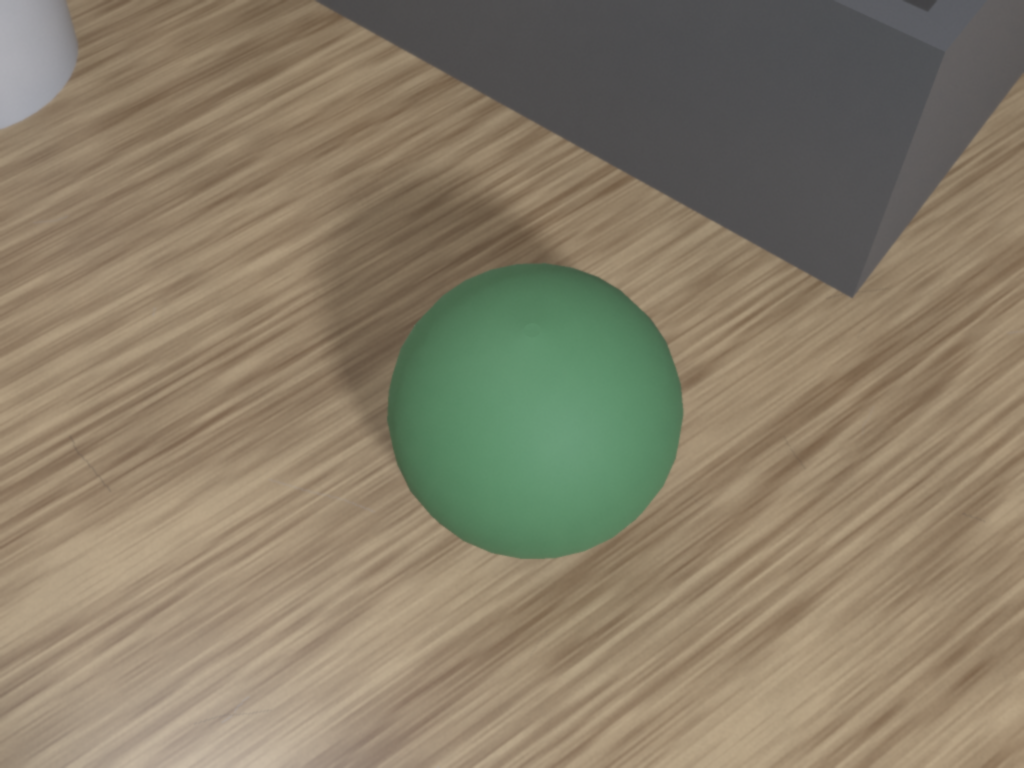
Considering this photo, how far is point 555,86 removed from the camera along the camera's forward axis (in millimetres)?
287

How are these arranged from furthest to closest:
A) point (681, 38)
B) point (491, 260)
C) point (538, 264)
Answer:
1. point (491, 260)
2. point (681, 38)
3. point (538, 264)

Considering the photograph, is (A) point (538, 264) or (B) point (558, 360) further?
(A) point (538, 264)

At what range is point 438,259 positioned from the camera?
283mm

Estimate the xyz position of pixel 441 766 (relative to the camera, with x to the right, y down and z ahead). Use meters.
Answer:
(-0.013, 0.072, 0.222)

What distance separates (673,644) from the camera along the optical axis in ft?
0.764

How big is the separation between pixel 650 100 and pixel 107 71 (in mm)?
151

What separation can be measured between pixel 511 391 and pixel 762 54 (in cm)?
9.1

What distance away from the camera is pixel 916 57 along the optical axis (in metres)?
0.213

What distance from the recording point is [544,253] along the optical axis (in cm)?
28.3

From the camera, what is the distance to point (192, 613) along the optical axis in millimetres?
239

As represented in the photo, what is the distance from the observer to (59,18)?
305 millimetres

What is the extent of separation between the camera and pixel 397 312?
10.84 inches

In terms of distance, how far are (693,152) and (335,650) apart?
0.448 feet

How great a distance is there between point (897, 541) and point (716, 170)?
0.092 m

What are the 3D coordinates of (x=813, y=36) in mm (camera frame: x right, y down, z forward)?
(57, -66, 224)

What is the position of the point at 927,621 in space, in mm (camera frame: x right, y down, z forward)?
(82, 47, 234)

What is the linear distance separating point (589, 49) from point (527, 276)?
80 mm

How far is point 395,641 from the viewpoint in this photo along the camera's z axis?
23.5 centimetres

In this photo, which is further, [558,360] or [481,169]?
[481,169]

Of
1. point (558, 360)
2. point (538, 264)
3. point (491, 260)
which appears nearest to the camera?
point (558, 360)

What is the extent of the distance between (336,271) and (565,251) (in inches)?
2.17

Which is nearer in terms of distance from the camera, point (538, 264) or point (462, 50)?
point (538, 264)
